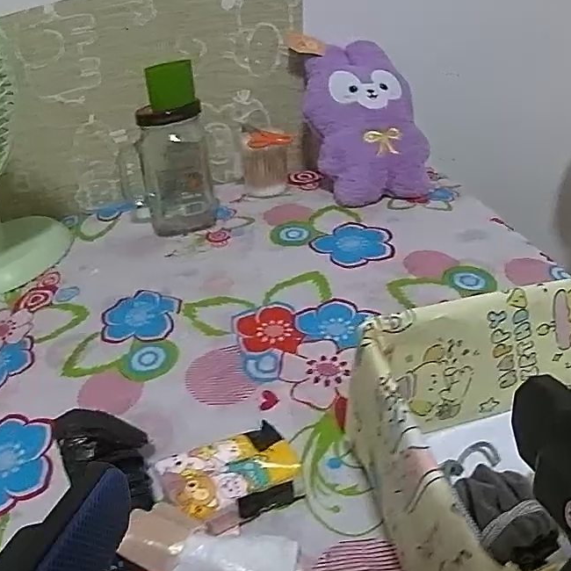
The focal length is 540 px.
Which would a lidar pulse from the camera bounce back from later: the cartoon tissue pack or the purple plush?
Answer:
the purple plush
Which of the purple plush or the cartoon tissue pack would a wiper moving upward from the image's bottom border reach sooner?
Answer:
the cartoon tissue pack
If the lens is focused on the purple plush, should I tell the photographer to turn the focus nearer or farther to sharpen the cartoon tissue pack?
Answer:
nearer
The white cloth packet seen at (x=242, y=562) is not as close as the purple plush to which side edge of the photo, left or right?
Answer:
right
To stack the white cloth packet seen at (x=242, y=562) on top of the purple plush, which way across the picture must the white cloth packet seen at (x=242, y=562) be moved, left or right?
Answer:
right
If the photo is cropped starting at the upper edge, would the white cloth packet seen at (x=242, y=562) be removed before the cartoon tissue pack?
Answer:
no
